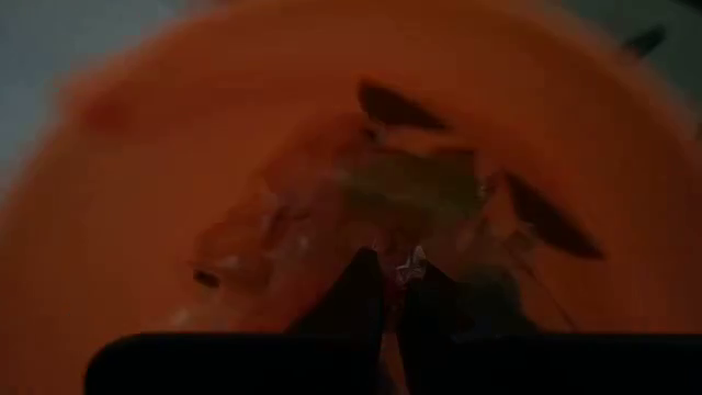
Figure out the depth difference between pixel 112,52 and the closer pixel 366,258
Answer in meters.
0.083 m, approximately.

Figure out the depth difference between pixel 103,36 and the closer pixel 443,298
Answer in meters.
0.106 m, approximately.

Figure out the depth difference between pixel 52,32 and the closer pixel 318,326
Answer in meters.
0.115 m, approximately.

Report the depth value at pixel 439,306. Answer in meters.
Around 0.068 m.

